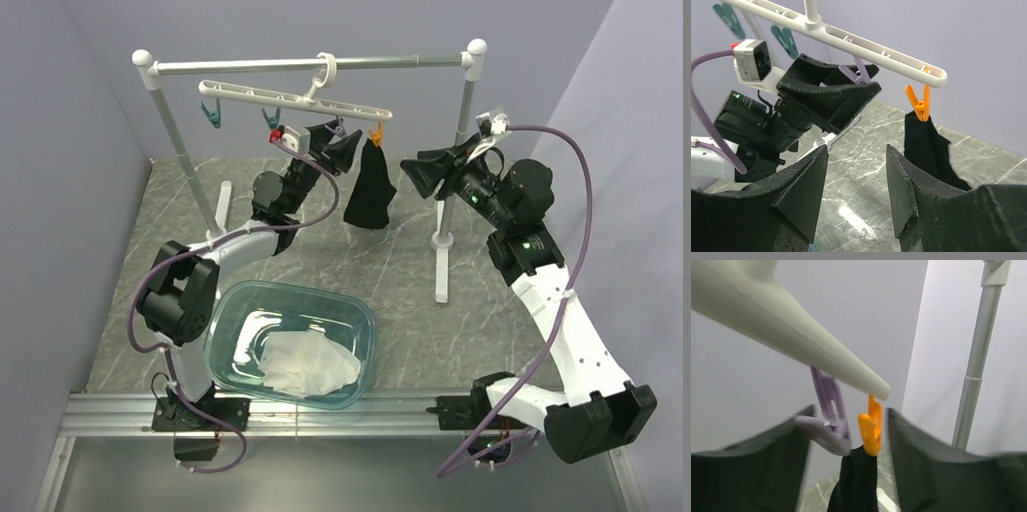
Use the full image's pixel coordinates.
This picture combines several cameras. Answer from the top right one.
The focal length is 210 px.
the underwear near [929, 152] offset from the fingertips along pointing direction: 0.076 m
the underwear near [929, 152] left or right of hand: right
